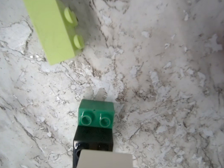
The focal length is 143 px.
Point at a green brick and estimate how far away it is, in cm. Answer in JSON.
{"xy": [96, 113], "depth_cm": 12.2}
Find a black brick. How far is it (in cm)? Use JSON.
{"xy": [94, 144], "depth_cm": 11.3}
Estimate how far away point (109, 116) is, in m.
0.12
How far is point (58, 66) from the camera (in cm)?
13.0
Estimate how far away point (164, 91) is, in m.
0.14
